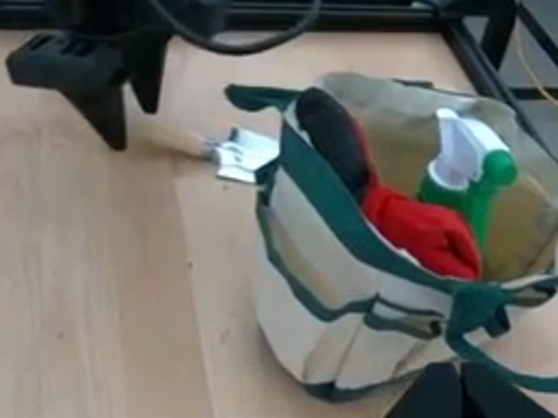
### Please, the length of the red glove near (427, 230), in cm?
7.0 centimetres.

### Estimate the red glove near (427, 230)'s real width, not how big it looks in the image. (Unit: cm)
2.7 centimetres.

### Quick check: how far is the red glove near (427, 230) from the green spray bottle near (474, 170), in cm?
5.3 centimetres.

